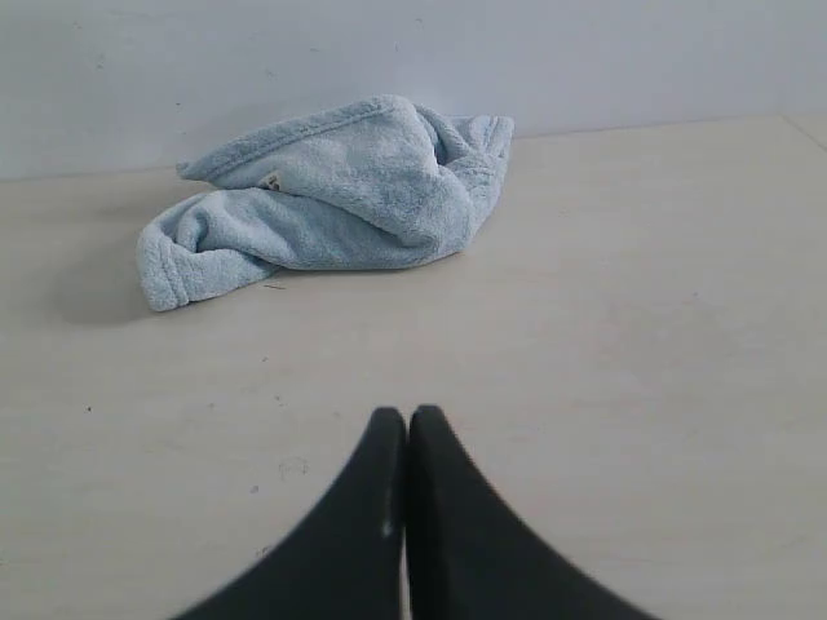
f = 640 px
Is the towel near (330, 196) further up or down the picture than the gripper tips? up
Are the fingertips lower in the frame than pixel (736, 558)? no
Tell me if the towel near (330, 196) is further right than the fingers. no
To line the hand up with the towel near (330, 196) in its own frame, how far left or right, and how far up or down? 5.6 cm left, then 3.3 cm down
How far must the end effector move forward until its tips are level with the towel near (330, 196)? 36.8 cm
